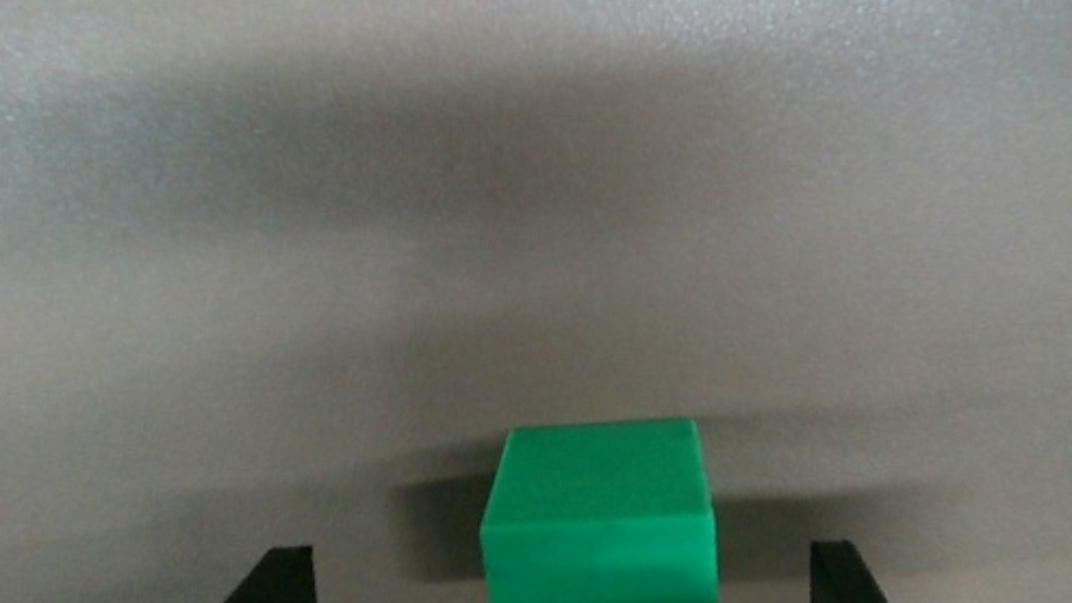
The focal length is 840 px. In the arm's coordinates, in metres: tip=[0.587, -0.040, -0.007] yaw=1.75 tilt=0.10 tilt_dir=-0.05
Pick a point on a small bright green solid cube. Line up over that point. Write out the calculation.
Small bright green solid cube: pixel (597, 536)
Going straight down, the gripper lands at: (564, 558)
Gap right in the picture ≈ 0.008 m
Gap up in the picture ≈ 0.027 m
Picture right, in the arm's axes = (cos(yaw), sin(yaw)) = (cos(1.75), sin(1.75)) = (-0.178, 0.984)
Picture up, in the arm's axes = (-sin(yaw), cos(yaw)) = (-0.984, -0.178)
Move = gap right · picture right + gap up · picture up = 0.008 · (-0.178, 0.984) + 0.027 · (-0.984, -0.178) = (-0.028, 0.003) m
Target = tip + move = (0.587, -0.040) + (-0.028, 0.003) = (0.559, -0.037) m
Length of the move = √((-0.028)² + 0.003²) = 0.028 m
Already lined up (within 0.02 m)? 0.028 ≥ 0.02, so no
